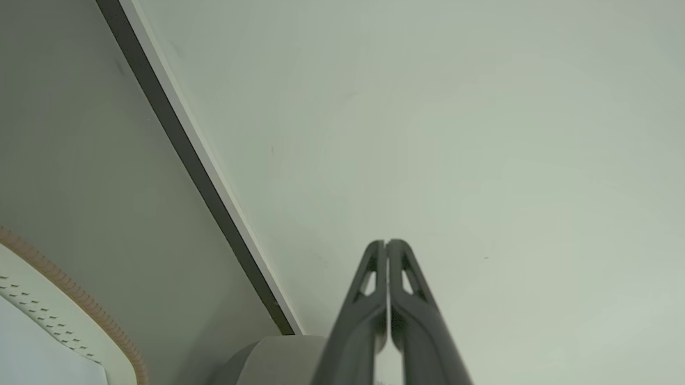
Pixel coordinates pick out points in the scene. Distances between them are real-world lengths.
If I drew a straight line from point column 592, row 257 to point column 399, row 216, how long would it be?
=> 455 mm
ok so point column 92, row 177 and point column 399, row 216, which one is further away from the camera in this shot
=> That's point column 399, row 216.
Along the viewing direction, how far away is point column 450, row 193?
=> It's roughly 677 mm from the lens.
